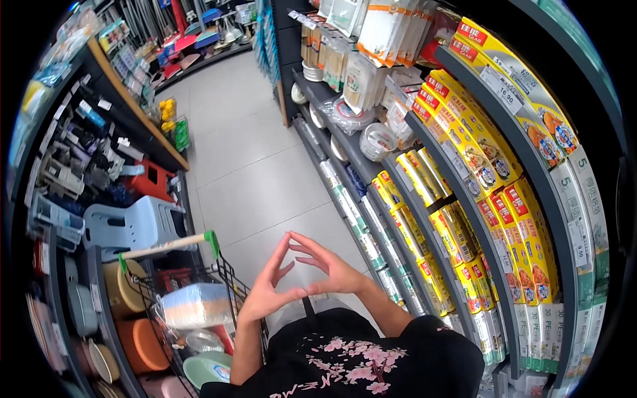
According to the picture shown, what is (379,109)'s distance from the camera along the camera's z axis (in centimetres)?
104.1

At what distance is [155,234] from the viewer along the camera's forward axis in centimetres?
83.7

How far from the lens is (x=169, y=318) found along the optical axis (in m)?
0.54

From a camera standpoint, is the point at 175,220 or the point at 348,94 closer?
the point at 348,94

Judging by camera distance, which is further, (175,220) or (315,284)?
(175,220)

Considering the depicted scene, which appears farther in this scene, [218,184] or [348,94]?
[218,184]

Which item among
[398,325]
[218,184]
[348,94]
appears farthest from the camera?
[218,184]

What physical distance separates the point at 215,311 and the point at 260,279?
0.40 m

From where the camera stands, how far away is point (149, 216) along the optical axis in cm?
84.5

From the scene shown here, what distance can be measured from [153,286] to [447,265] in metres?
1.34

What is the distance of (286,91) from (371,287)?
152.0 cm

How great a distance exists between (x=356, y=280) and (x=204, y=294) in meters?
0.50

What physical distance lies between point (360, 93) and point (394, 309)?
831 mm

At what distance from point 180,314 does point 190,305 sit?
10.0 centimetres

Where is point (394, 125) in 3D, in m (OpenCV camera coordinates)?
(0.281, -0.303, 0.732)

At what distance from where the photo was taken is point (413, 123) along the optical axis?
48.9 centimetres

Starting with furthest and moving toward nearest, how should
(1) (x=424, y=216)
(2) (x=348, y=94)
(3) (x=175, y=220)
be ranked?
(3) (x=175, y=220) → (2) (x=348, y=94) → (1) (x=424, y=216)

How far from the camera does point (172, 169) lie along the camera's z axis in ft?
4.65

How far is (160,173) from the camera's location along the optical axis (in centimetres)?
121.6

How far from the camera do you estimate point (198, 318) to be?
0.48 metres

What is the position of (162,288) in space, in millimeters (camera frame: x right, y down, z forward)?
(-872, 468, 788)

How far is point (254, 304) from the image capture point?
0.984 ft

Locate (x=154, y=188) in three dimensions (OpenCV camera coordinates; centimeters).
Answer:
(-117.3, -10.1, 107.1)
